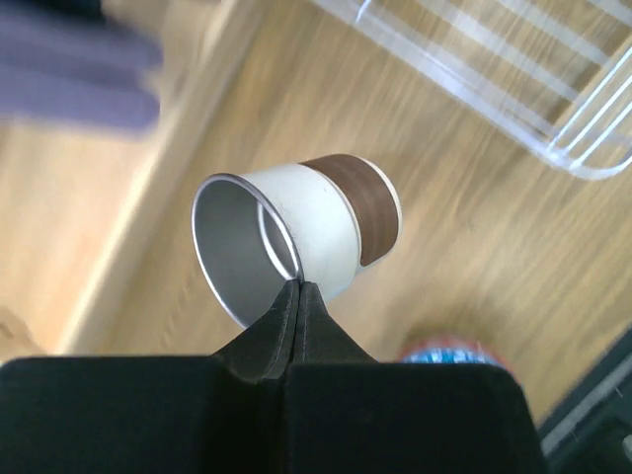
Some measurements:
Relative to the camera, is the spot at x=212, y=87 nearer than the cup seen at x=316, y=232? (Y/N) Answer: N
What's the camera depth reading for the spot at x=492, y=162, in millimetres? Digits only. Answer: 345
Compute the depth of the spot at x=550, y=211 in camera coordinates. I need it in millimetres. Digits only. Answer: 341
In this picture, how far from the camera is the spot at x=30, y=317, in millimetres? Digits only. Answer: 528
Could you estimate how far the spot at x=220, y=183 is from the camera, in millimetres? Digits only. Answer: 171
